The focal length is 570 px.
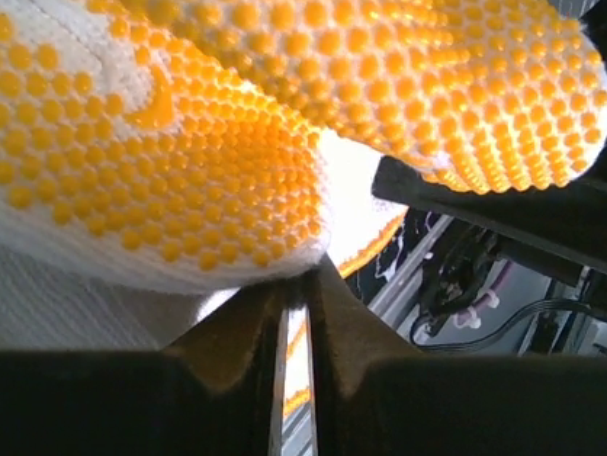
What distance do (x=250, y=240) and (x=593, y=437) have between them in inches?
3.44

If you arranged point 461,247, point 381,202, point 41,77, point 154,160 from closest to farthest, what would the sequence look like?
point 41,77 < point 154,160 < point 381,202 < point 461,247

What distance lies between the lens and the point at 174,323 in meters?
0.121

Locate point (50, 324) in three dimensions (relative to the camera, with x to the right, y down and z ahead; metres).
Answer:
(-0.045, 0.017, 0.102)

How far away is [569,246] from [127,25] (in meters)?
0.131

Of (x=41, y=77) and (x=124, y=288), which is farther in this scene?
(x=124, y=288)

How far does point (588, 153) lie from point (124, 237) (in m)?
0.086

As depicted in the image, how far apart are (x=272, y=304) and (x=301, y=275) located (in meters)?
0.023

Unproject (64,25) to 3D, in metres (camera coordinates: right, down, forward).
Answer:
(-0.037, -0.031, 0.085)

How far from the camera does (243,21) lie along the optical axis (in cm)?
7.5

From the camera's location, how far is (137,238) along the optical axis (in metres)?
0.100

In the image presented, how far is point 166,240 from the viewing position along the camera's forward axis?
0.343 ft

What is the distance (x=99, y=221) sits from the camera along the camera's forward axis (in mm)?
95

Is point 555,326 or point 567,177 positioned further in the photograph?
point 555,326

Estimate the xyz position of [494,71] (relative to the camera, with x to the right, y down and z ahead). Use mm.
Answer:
(32, -26, 94)

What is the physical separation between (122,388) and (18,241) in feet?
0.207

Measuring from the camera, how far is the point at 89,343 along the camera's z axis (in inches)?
4.29

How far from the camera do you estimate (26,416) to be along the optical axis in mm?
33

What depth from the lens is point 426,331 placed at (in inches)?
13.48

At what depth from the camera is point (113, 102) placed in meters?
0.096

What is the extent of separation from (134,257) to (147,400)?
70 millimetres

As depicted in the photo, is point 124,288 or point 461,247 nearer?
point 124,288

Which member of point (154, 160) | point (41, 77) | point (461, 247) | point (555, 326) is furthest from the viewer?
point (555, 326)
